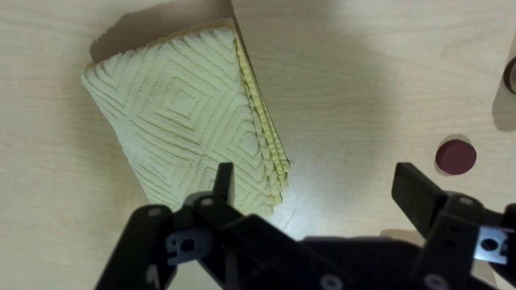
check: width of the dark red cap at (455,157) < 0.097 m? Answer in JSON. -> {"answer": true}
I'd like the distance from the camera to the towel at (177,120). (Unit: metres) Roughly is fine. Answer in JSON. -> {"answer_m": 0.29}
